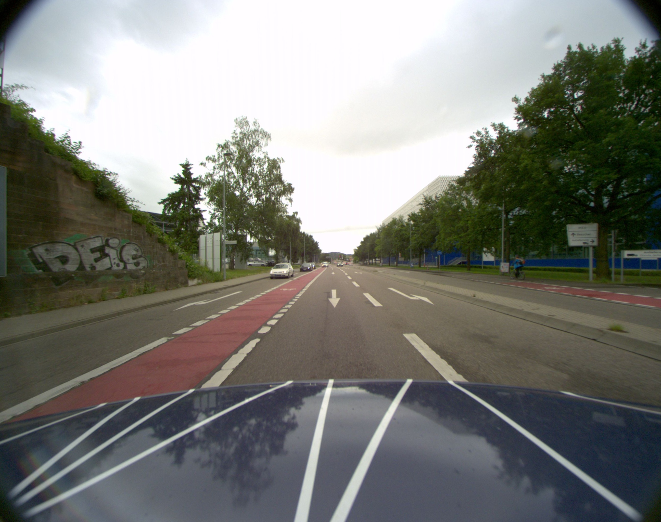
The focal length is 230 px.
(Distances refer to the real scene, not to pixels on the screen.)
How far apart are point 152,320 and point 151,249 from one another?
19.3 feet

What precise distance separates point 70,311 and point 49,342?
10.3 feet

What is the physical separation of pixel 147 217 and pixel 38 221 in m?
3.93

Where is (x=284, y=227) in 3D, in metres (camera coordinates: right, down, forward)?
(-6.30, -4.79, 30.96)

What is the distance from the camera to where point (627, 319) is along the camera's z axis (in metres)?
6.87

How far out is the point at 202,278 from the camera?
15.6 metres

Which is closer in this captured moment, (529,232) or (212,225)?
(529,232)

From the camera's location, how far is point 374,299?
1013 centimetres

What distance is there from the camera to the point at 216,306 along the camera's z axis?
9021 millimetres

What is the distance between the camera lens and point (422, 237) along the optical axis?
1792 inches

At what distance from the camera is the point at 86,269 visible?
8.24 m

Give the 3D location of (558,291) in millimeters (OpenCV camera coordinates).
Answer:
(12388, 1552, 12658)

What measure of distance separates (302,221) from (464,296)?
167ft

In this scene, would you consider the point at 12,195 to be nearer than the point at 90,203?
Yes

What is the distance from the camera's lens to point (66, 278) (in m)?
7.56

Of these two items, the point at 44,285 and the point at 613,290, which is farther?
the point at 613,290

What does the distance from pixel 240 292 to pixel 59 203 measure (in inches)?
301

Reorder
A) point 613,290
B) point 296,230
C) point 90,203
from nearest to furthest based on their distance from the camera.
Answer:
point 90,203 → point 613,290 → point 296,230

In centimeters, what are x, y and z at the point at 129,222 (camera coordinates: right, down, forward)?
(-869, -178, 997)

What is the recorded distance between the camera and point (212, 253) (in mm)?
20684

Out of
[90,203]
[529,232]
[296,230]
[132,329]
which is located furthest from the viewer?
[296,230]

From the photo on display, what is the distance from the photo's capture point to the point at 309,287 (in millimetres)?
14711

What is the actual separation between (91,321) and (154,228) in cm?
580
